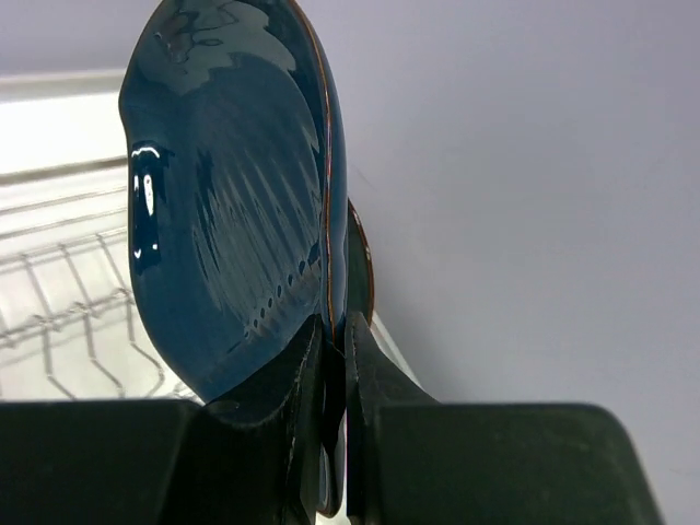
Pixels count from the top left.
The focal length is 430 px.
How much farther the point at (555, 197) is than the blue plate near (230, 197) from the camera: 6.9 inches.
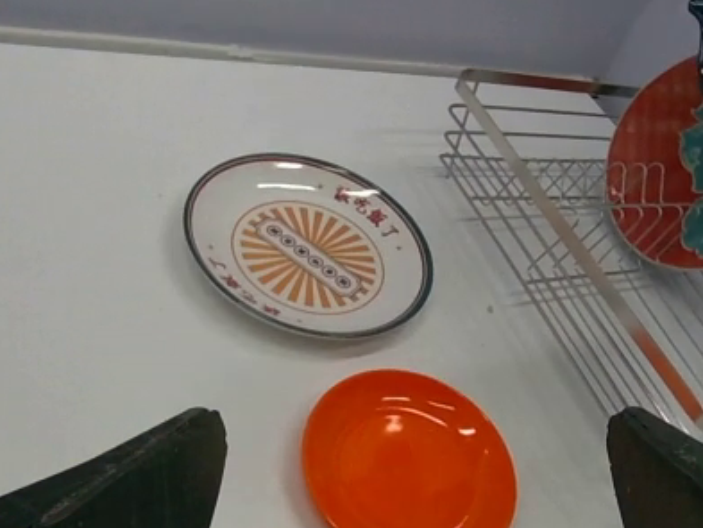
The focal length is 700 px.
How much farther the point at (340, 332) is than the point at (641, 491) from the camera: 16.2 inches.
